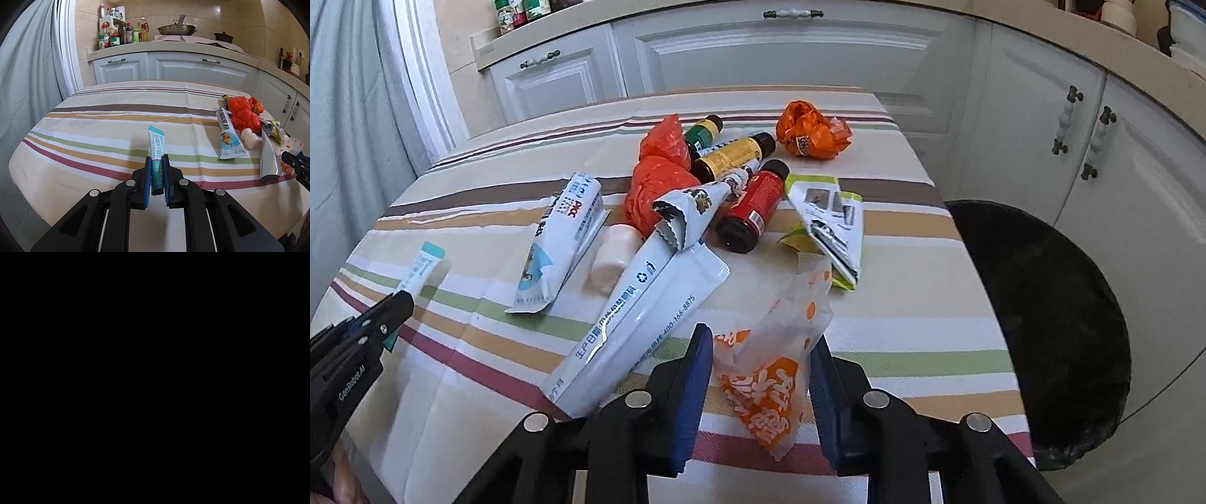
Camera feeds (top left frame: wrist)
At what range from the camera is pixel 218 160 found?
14.9 cm

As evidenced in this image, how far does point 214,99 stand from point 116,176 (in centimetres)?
31.9

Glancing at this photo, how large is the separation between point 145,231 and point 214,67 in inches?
32.80

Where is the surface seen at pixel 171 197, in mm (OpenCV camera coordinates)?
(9, 41, 65)

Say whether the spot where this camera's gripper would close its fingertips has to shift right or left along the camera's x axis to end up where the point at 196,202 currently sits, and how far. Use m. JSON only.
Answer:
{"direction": "right", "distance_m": 0.023}

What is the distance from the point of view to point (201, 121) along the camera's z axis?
223 millimetres

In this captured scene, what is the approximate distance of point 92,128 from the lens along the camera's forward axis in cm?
21.6

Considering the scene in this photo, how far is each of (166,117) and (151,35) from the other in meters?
0.987

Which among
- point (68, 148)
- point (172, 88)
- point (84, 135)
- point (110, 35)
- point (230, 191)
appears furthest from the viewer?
point (110, 35)

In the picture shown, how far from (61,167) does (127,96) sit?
25.8 centimetres

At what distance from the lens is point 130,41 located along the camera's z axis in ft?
2.075

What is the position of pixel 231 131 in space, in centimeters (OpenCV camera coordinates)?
(11.6, 0.2, 15.8)

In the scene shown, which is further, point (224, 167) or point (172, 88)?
point (172, 88)

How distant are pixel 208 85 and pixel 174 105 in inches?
9.59

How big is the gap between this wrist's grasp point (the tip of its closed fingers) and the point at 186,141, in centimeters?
7.2

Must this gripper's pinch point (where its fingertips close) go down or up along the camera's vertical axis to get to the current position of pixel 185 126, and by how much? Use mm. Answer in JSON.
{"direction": "up", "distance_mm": 42}

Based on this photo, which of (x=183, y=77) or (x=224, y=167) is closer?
(x=224, y=167)

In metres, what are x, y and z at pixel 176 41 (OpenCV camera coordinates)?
(0.123, -0.546, 0.576)

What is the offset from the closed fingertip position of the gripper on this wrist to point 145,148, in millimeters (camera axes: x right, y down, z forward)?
(-16, -8, 42)

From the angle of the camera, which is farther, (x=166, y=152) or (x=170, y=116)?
(x=170, y=116)

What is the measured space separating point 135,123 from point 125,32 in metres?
0.769

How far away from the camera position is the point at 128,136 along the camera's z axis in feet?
0.638

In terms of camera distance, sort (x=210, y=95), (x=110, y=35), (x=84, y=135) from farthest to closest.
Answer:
(x=110, y=35)
(x=210, y=95)
(x=84, y=135)

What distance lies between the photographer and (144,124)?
220 mm

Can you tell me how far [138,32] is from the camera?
707 millimetres

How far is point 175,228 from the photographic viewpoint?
0.086 metres

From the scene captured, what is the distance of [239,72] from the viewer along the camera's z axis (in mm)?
604
